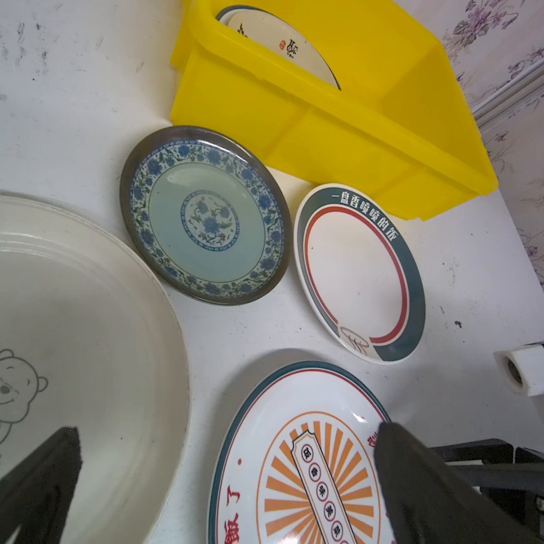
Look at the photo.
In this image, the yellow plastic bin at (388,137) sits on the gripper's right.
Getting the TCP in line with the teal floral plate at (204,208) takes 0.02 m left and 0.01 m up.
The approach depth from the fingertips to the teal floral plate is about 0.19 m.
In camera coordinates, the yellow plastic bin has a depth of 0.27 m.
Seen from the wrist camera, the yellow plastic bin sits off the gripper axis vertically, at 0.06 m up.
